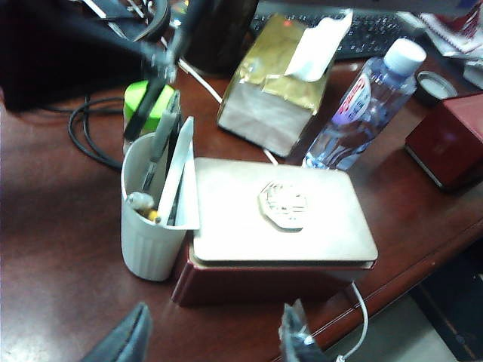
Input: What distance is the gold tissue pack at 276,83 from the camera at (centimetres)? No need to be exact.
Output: approximately 39 centimetres
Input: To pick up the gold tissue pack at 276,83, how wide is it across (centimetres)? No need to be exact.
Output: approximately 10 centimetres
